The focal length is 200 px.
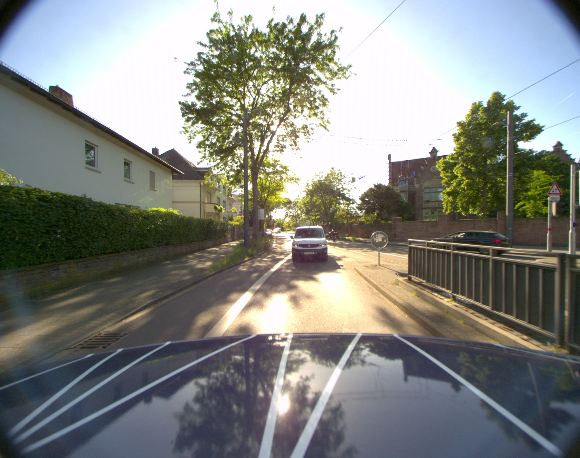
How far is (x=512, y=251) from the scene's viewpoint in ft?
35.4

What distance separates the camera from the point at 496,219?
16.8m

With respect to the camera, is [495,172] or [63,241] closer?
[63,241]

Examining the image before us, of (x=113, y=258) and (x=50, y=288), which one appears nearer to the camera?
(x=50, y=288)

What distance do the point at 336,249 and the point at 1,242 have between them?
15.8 metres

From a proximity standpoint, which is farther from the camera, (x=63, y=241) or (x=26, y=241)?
(x=63, y=241)

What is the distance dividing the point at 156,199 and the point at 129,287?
13843 mm

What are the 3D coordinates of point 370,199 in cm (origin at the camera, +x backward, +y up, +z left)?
(-3576, 563, -1387)

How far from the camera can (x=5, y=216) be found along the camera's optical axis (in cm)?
378

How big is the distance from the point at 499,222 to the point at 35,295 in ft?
84.2

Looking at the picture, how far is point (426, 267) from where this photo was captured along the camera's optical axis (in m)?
4.04

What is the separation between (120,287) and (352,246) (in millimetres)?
17934

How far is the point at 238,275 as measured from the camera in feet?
25.3

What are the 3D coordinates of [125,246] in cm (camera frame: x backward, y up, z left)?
(-683, -52, 556)

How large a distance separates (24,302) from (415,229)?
25.5 meters

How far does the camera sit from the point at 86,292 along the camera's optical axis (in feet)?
16.9

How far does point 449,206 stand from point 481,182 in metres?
4.16

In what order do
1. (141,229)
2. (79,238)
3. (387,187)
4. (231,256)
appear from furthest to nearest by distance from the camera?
(387,187) > (231,256) > (141,229) > (79,238)

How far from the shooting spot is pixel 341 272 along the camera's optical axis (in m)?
7.94

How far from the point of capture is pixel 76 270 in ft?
17.1

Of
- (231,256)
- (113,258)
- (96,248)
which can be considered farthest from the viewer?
(231,256)

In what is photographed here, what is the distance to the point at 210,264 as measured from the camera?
368 inches

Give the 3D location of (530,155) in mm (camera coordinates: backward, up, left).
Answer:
(-18662, 6885, -21900)
